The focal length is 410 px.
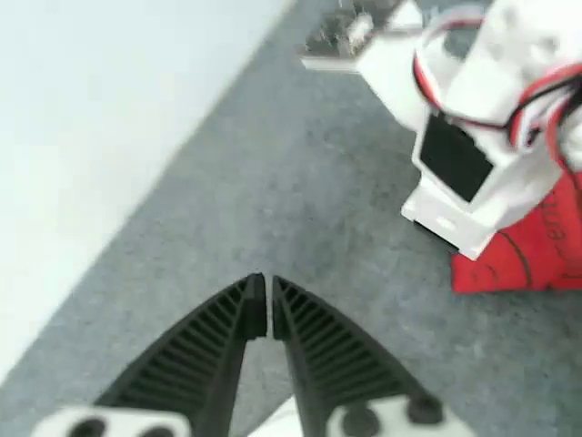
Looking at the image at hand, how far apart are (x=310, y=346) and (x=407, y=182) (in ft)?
1.110

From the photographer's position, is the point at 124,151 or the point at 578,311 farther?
the point at 124,151

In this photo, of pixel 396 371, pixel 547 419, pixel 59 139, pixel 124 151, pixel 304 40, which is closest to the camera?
pixel 396 371

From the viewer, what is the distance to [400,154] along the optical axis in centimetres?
42.9

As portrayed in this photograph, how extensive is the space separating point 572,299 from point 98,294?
1.489 feet

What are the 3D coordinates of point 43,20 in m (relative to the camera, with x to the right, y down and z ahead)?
(-0.215, -0.174, 0.358)

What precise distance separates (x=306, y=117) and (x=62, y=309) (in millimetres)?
354

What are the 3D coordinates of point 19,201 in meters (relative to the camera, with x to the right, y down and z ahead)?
(-0.260, -0.018, 0.397)

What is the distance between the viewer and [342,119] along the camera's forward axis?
47.3 centimetres

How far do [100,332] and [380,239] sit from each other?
11.99 inches

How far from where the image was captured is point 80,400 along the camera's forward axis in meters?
0.403

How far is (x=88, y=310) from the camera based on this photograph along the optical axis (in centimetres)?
45.0

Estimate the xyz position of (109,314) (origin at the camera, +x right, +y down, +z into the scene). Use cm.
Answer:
(-19.2, 10.1, 44.0)

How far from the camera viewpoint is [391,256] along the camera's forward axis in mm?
380

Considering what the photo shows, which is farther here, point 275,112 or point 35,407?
point 275,112

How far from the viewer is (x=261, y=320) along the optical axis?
0.127 m

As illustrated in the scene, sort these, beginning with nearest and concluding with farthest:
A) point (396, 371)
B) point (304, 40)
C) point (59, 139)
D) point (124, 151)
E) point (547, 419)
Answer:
point (396, 371) → point (547, 419) → point (59, 139) → point (124, 151) → point (304, 40)

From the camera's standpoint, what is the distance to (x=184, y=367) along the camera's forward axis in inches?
3.62

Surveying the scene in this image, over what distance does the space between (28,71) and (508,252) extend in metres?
0.434

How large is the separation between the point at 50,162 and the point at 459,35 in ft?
1.547

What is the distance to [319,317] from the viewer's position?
109mm

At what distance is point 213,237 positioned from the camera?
0.448m
